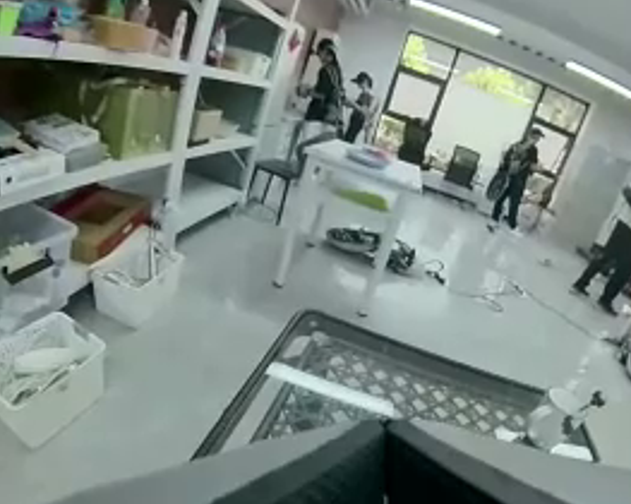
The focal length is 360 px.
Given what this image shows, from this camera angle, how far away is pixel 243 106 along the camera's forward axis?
2497 mm

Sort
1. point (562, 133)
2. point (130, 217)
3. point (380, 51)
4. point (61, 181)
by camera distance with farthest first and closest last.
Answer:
point (380, 51)
point (562, 133)
point (130, 217)
point (61, 181)

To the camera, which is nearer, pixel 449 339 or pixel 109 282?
pixel 109 282

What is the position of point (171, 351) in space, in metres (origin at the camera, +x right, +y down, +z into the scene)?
(-0.561, 0.382, 1.367)

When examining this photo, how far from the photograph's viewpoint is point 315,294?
201.5 centimetres

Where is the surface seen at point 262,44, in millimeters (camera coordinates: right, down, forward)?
(-405, -1454, 2366)

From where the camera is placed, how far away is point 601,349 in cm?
216.2

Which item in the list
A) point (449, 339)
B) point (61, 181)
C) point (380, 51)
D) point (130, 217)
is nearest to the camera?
point (61, 181)

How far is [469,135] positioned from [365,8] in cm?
236.9

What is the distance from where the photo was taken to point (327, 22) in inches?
183.18

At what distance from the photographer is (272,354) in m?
0.57

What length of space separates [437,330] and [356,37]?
15.353ft

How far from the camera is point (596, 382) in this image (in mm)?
1777

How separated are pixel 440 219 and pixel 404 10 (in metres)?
3.15

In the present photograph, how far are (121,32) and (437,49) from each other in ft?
15.71

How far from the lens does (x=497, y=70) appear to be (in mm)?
4348

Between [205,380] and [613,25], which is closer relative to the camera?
[205,380]

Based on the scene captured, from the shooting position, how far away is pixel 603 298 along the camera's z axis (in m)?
2.88

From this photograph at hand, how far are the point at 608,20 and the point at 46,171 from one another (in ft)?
14.52

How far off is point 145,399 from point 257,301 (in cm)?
77.6

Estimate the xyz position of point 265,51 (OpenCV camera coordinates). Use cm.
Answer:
(-38.6, -140.4, 238.0)

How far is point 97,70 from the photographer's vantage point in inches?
52.65

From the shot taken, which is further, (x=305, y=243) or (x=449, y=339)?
(x=305, y=243)
